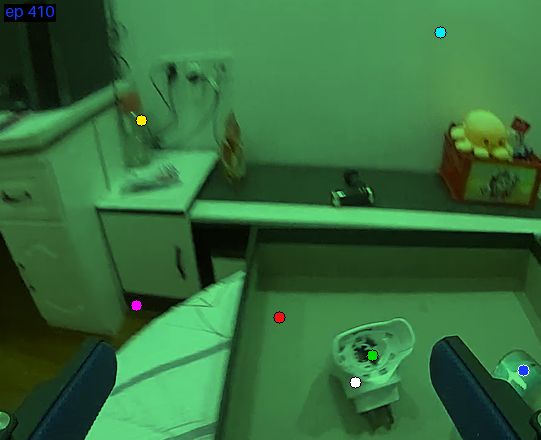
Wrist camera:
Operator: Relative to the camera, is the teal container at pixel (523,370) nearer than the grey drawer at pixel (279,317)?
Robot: Yes
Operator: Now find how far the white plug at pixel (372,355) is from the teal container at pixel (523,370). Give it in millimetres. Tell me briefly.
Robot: The distance is about 104 mm.
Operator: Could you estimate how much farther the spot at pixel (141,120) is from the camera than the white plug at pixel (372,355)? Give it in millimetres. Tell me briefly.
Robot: The spot at pixel (141,120) is farther by 989 mm.
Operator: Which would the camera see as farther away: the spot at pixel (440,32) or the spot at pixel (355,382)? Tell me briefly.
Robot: My answer is the spot at pixel (440,32).
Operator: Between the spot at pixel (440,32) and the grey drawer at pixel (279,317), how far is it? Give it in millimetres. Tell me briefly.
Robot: approx 1147 mm
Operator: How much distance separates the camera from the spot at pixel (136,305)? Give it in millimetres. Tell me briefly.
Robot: Its depth is about 1289 mm.
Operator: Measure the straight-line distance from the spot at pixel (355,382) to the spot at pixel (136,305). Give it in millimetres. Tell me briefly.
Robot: roughly 1211 mm
